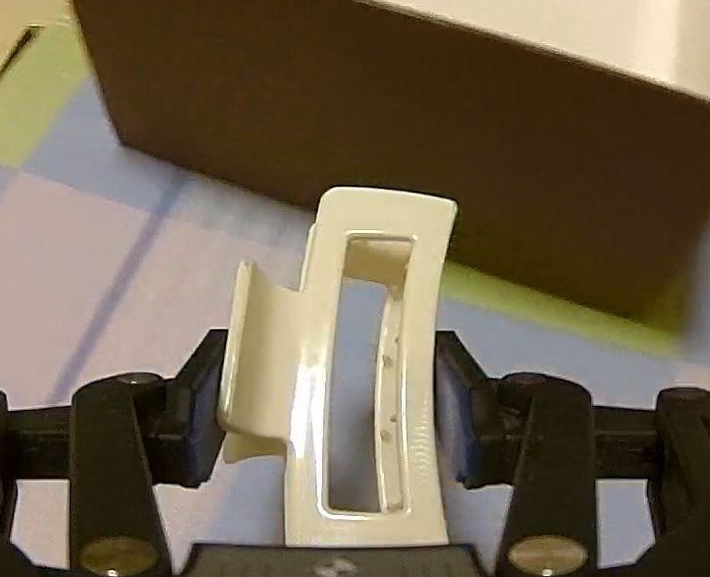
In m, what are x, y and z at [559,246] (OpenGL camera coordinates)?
(0.074, 0.014, -0.258)

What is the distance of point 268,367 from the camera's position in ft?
0.462

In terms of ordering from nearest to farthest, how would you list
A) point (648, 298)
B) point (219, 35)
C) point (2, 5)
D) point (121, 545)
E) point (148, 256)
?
point (121, 545) < point (219, 35) < point (648, 298) < point (148, 256) < point (2, 5)

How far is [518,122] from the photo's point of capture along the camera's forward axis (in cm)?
21.6

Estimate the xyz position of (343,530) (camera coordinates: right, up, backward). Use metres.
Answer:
(-0.002, -0.043, -0.124)

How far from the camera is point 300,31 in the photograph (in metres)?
0.217

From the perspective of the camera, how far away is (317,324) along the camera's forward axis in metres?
0.145

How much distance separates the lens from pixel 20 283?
27.9 centimetres

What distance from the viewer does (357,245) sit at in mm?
155

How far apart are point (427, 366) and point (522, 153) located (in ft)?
0.375

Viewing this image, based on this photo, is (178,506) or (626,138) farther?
(178,506)

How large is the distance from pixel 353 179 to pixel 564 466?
0.201 m

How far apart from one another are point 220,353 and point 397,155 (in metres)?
0.137

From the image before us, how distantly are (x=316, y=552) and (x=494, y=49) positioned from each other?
0.539ft

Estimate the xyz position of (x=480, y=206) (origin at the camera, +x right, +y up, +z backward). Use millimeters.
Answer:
(45, 28, -257)

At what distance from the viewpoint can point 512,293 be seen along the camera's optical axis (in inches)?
11.24

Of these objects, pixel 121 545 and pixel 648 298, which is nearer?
pixel 121 545

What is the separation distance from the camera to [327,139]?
25.6 centimetres

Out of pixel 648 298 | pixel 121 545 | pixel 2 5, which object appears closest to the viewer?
pixel 121 545

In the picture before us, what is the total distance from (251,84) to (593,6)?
22.9cm

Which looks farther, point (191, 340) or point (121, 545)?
point (191, 340)

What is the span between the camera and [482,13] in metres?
0.367

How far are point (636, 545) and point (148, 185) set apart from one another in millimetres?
241
